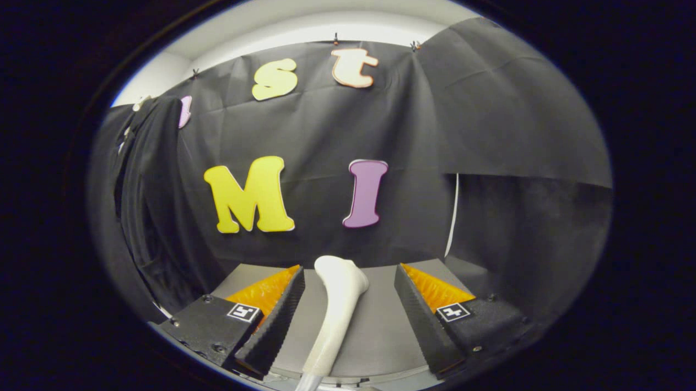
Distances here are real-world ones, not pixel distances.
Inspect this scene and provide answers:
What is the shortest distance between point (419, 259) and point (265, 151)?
829mm

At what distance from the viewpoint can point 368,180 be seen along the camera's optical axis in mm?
662

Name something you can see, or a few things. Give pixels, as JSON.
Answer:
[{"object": "grey worktop", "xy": [375, 334]}, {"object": "dark garment", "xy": [144, 207]}, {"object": "white garment steamer", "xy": [338, 306]}]

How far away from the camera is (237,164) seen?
58.2 centimetres

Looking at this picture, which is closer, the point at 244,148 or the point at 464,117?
the point at 464,117

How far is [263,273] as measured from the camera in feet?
1.140

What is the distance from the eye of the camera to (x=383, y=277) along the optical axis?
336 millimetres

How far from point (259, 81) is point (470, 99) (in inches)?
31.51

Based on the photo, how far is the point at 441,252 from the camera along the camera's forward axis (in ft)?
2.269

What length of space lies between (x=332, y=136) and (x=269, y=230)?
0.471 meters

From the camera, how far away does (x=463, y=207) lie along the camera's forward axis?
589 mm

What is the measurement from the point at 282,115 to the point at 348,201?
455 millimetres

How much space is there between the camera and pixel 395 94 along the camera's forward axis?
582 mm

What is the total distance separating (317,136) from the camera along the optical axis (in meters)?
0.598

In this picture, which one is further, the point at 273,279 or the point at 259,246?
the point at 259,246

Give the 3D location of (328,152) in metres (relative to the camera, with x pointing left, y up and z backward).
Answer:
(0.072, 0.176, -0.620)

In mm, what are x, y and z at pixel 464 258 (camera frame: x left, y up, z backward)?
(-483, -299, -573)

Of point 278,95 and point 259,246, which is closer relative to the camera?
point 278,95
